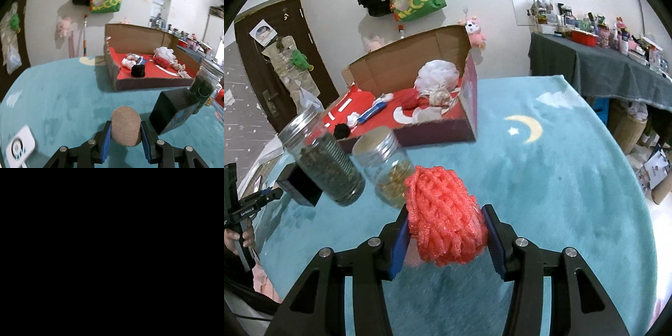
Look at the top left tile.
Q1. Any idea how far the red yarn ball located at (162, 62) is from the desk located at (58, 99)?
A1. roughly 365mm

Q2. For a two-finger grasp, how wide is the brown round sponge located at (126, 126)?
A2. roughly 34mm

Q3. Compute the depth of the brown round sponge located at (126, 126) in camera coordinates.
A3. roughly 107mm

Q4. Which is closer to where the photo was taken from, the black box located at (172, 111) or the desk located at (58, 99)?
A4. the black box

